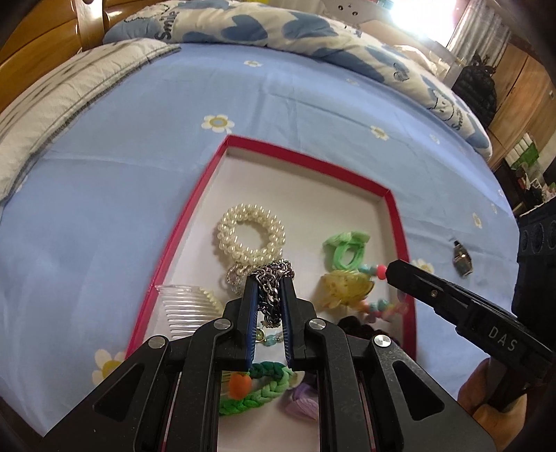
**Question:** I'm wondering how far the spot at pixel (268, 135) is from the spot at pixel (415, 242). Measure in inches. Answer in JSON.
**Answer:** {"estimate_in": 9.7}

**Question:** Find the distance between the spot at pixel (209, 96) and the camera. Measure in inches. Answer in JSON.
**Answer:** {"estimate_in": 11.9}

**Question:** Can you estimate how far the spot at pixel (209, 96) is from the spot at pixel (423, 296)? Measure in inches. Answer in JSON.
**Answer:** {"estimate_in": 15.2}

**Question:** Find the depth of the spot at pixel (423, 296). Measure in inches. Answer in JSON.
**Answer:** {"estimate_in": 4.1}

**Question:** How far is the spot at pixel (193, 85) beyond the spot at pixel (268, 135) as seen from the camera? Measure in inches. Answer in JSON.
**Answer:** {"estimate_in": 1.7}

**Question:** Which object has the greater depth, the spot at pixel (147, 78) or the spot at pixel (129, 109)? Answer in JSON.
**Answer:** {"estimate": "spot at pixel (147, 78)"}

**Question:** Estimate the distance between the camera and the spot at pixel (415, 242). Measure in inches. Answer in JSON.
**Answer:** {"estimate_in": 9.4}

**Question:** If you measured straight from the spot at pixel (147, 78) to the spot at pixel (129, 109) with a ruler, what would you get? Measure in inches. Answer in JSON.
**Answer:** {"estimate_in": 5.5}

